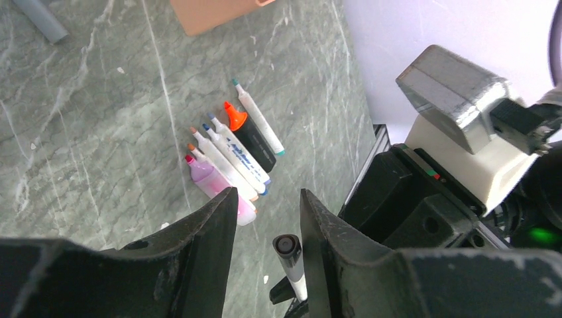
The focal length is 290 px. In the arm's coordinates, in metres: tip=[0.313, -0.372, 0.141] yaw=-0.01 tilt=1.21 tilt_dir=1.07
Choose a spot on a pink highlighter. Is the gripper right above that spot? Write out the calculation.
Pink highlighter: pixel (211, 182)
Going straight down, the gripper lands at: (145, 189)
Offset right in the picture ≈ 0.053 m
Offset up in the picture ≈ 0.007 m
Picture right, in the arm's axes = (cos(yaw), sin(yaw)) = (cos(-0.01), sin(-0.01)) = (1.000, -0.010)
Picture up, in the arm's axes = (-sin(yaw), cos(yaw)) = (0.010, 1.000)
Move = offset right * picture right + offset up * picture up = 0.053 * (1.000, -0.010) + 0.007 * (0.010, 1.000) = (0.053, 0.006) m
Goal = tip + move = (0.313, -0.372) + (0.053, 0.006) = (0.366, -0.366) m
Distance to move = sqrt(0.053^2 + 0.006^2) = 0.053 m
Lined up (within 0.02 m)? 0.053 >= 0.02, so no
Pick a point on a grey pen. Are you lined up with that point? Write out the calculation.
Grey pen: pixel (287, 248)
Going straight down, the gripper lands at: (145, 189)
Offset right in the picture ≈ -0.008 m (measured in the arm's xy plane; from this camera angle, the point appears right of the landing spot)
Offset up in the picture ≈ -0.024 m
Picture right, in the arm's axes = (cos(yaw), sin(yaw)) = (cos(-0.01), sin(-0.01)) = (1.000, -0.010)
Picture up, in the arm's axes = (-sin(yaw), cos(yaw)) = (0.010, 1.000)
Move = offset right * picture right + offset up * picture up = -0.008 * (1.000, -0.010) + (-0.024) * (0.010, 1.000) = (-0.008, -0.024) m
Goal = tip + move = (0.313, -0.372) + (-0.008, -0.024) = (0.305, -0.396) m
Distance to move = sqrt((-0.008)^2 + (-0.024)^2) = 0.025 m
Lined up (within 0.02 m)? 0.025 >= 0.02, so no
